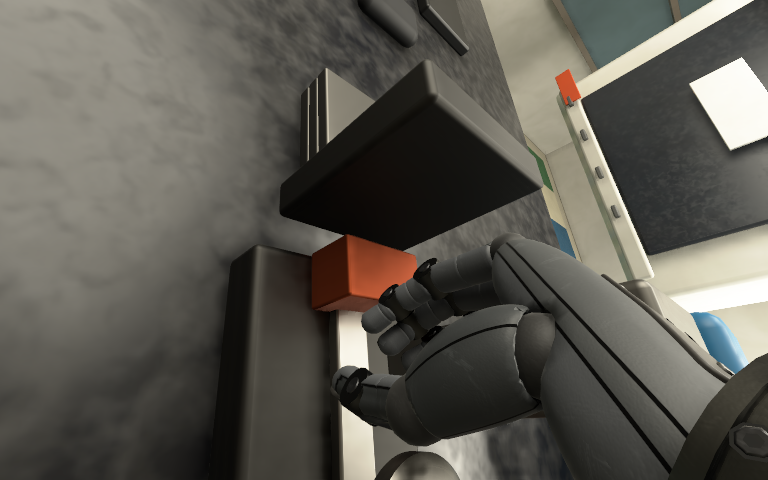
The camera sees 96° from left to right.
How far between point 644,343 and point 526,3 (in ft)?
13.977

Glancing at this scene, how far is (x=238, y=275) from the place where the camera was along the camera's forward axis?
0.328m

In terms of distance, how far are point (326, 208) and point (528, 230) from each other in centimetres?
87.8

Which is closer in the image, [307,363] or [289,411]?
[289,411]

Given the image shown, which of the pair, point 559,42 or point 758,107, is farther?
point 559,42

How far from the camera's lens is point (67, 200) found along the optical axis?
280 millimetres

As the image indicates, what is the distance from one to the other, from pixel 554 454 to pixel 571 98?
2.409 metres

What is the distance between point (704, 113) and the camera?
1900mm

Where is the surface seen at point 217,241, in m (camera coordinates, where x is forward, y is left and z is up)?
(0.356, 0.171, -0.002)

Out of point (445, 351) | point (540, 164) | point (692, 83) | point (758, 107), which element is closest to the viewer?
point (445, 351)

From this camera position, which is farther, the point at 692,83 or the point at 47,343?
the point at 692,83

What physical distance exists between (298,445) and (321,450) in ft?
0.077

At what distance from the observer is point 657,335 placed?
0.203 feet

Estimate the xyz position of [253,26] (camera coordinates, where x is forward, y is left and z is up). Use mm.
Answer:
(510, 192, 315)

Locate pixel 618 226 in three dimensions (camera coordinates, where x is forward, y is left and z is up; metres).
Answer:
(2.032, -1.378, 0.079)

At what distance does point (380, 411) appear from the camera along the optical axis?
10.4 centimetres

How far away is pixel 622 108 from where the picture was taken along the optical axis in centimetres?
220.7

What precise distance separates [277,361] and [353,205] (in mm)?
156

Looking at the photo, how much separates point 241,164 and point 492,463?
1.875ft

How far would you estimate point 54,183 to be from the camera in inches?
10.94

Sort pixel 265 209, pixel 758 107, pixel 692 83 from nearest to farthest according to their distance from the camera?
pixel 265 209 < pixel 758 107 < pixel 692 83

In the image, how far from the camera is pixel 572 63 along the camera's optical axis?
13.303 feet

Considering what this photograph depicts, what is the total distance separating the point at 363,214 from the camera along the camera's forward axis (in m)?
0.356
